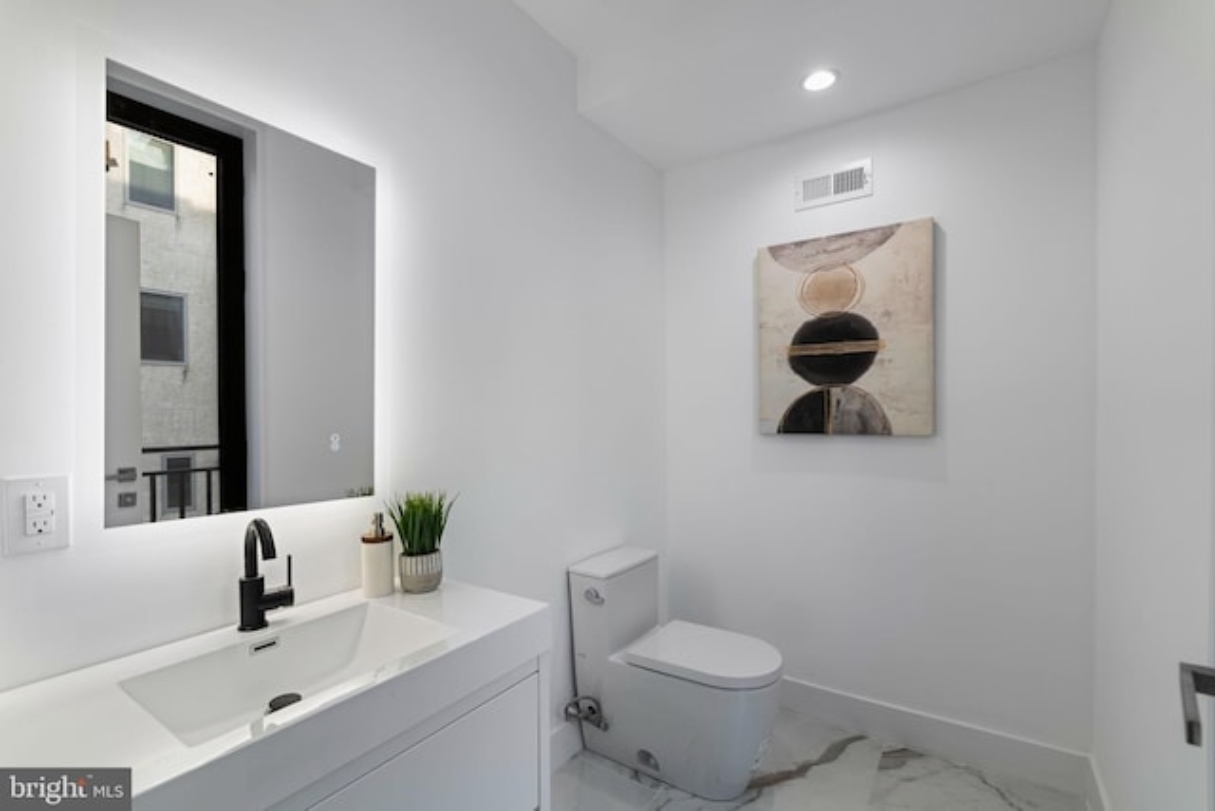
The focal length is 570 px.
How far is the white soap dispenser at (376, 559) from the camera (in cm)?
140.5
